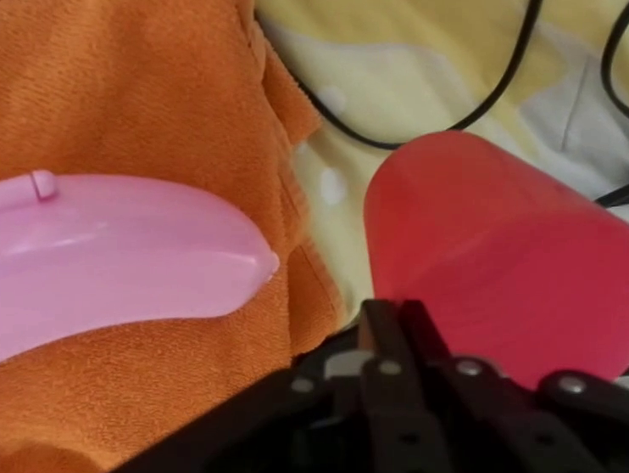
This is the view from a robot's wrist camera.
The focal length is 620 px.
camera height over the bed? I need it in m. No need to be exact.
Around 0.30 meters.
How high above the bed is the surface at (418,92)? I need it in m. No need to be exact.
Around 0.00 meters.
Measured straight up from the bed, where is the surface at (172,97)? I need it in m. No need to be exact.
Around 0.07 meters.
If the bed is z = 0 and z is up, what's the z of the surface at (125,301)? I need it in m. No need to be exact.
Around 0.13 meters.
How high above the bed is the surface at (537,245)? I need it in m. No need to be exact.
Around 0.16 meters.
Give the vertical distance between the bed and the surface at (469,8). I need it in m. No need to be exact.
Around 0.00 meters.
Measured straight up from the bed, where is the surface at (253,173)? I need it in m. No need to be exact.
Around 0.07 meters.
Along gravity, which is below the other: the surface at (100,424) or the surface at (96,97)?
The surface at (96,97).
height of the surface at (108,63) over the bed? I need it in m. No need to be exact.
Around 0.07 meters.
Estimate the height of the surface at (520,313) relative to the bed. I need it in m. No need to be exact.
Around 0.16 meters.
